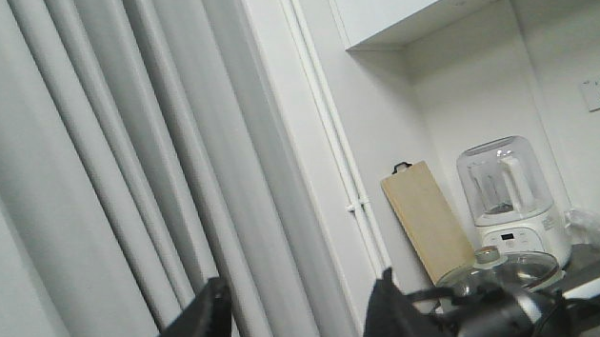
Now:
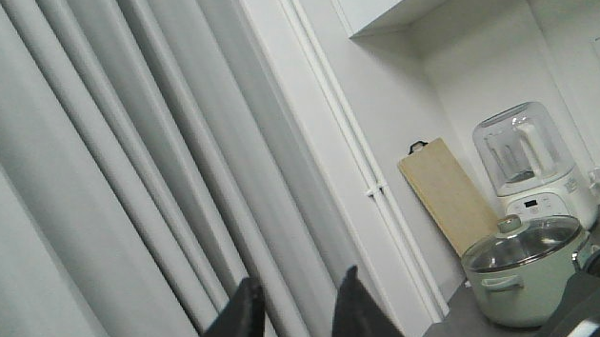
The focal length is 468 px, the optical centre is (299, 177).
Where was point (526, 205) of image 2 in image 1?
[502, 237]
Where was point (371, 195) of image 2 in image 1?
[352, 211]
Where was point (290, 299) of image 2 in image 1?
[259, 308]
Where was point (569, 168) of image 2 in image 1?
[547, 205]
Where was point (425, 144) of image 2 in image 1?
[409, 165]
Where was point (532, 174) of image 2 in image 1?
[511, 208]
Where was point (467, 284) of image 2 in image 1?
[438, 310]
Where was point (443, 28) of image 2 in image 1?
[438, 53]
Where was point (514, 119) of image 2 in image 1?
[499, 151]
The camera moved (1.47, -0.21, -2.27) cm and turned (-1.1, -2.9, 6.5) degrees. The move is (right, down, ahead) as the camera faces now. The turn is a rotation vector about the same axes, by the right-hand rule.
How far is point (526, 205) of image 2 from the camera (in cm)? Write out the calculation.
In image 1: (502, 237)
Lens distortion: small
Without the rotation = (502, 237) rotated by (1.1, 2.9, -6.5) degrees = (536, 204)
Shift in x = 536 - 526 = 10 px
Pixels from centre = 536 - 299 = 237 px
Depth = (focal length * move right - pixels from centre * move ahead) / shift = (468 * 1.47 - 237 * (-2.27)) / 10 = (687.96 - (-537.99)) / 10 = 1225.95 / 10 = 122.6 cm
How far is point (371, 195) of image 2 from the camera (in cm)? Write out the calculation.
In image 1: (352, 211)
Lens distortion: small
Without the rotation = (352, 211) rotated by (1.1, 2.9, -6.5) degrees = (379, 195)
Shift in x = 379 - 371 = 8 px, too small to triangulate
Depth by eye: about 110.9 cm
